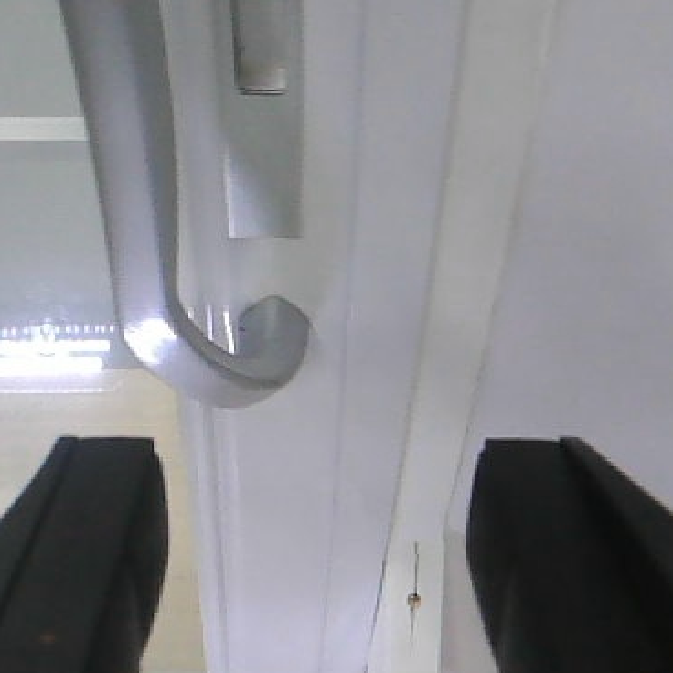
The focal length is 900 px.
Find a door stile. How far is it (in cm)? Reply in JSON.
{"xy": [284, 586], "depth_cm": 49.6}
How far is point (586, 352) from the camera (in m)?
0.391
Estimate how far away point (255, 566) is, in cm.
48.2
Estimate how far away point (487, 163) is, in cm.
31.5
